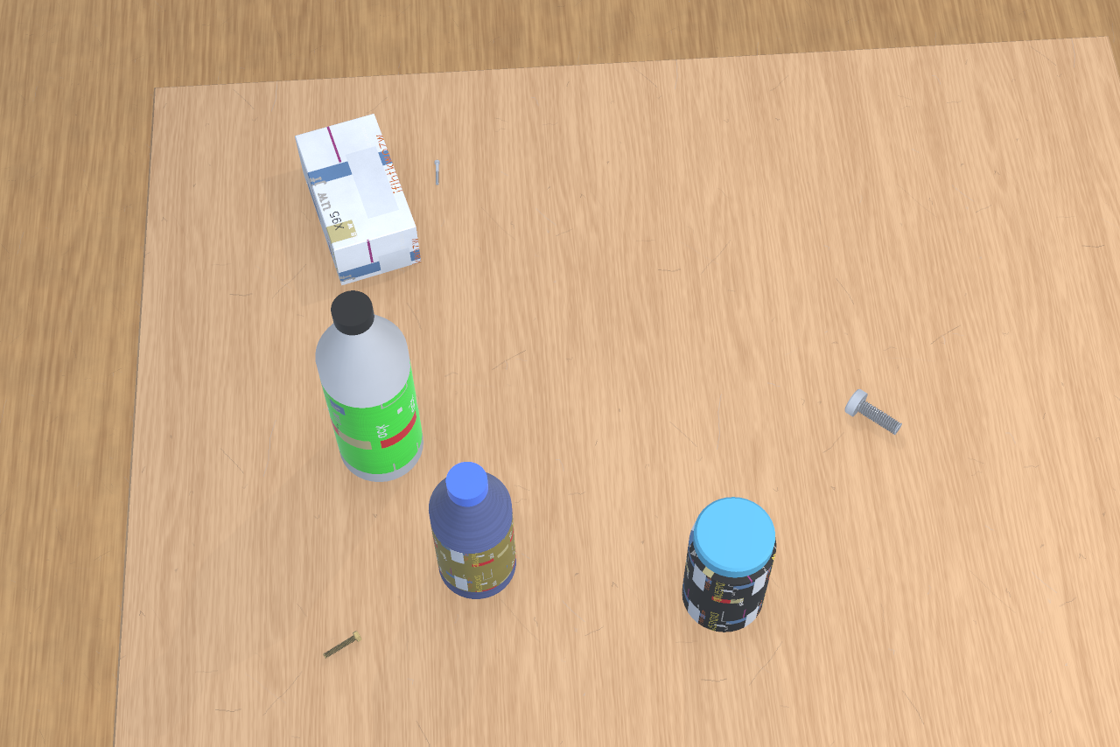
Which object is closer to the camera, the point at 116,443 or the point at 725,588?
the point at 725,588

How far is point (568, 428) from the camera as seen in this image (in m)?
1.454

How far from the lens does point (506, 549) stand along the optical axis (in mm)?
1329

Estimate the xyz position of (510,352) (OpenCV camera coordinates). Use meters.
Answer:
(-0.042, -0.018, 1.490)

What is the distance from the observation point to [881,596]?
1.381 m

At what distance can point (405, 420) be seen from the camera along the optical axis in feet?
4.482

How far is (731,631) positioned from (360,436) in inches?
12.88

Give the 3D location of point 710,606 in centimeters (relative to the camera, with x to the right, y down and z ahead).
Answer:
(11.3, 17.6, 132.3)

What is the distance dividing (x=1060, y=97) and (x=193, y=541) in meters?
0.874

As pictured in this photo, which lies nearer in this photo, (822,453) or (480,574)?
(480,574)

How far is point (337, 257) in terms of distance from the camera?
4.869 ft

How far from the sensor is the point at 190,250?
154.2 centimetres

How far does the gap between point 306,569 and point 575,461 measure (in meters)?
0.234

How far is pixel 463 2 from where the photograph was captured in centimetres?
282.2

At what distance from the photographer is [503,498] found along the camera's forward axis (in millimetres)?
1296

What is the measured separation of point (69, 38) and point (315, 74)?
40.4 centimetres

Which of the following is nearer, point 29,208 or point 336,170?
point 336,170
